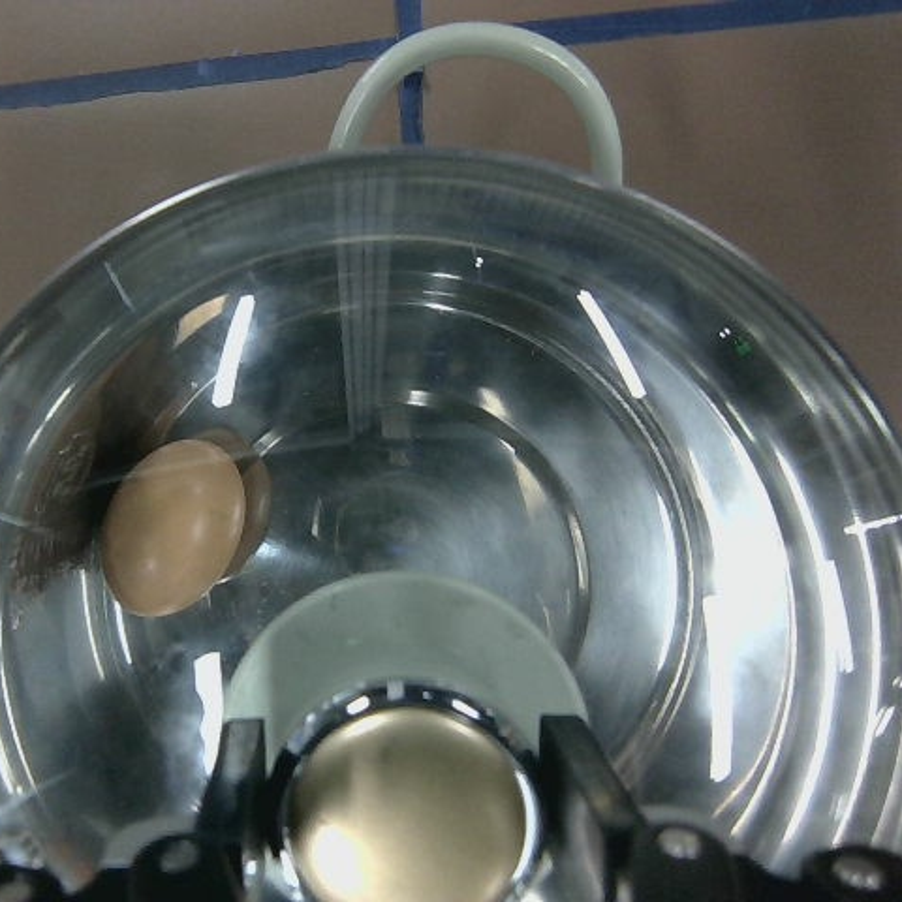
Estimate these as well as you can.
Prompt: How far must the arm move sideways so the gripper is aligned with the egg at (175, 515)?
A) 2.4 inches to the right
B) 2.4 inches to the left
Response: B

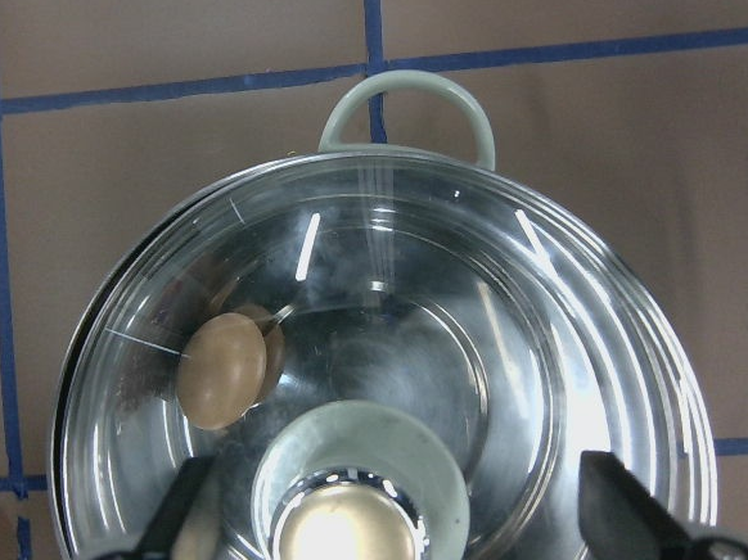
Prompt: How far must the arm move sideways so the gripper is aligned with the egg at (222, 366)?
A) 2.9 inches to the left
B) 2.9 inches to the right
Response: A

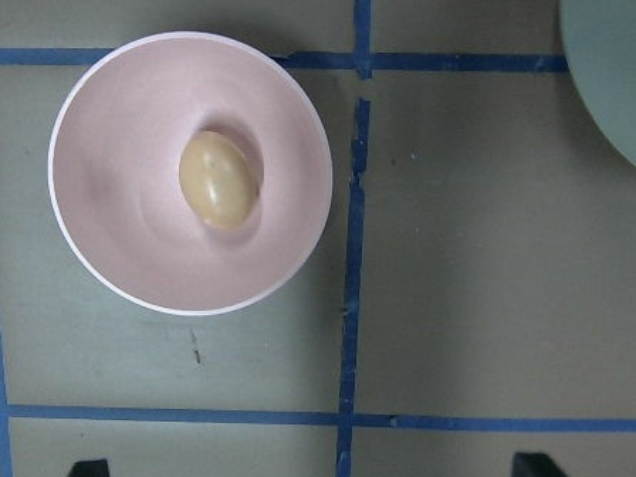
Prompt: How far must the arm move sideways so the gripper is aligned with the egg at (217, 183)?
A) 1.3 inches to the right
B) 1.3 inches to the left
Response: B

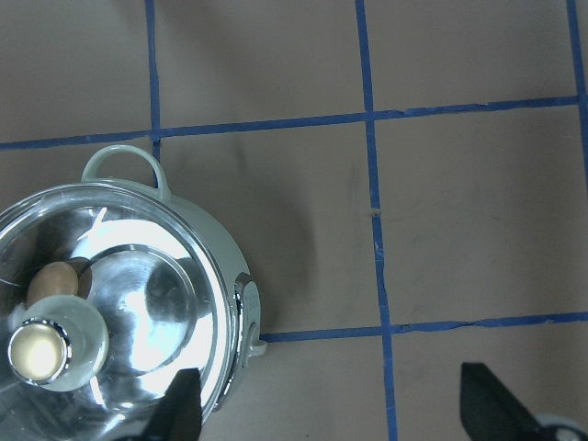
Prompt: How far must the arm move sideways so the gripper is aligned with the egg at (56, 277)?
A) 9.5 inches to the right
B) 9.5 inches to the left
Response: B

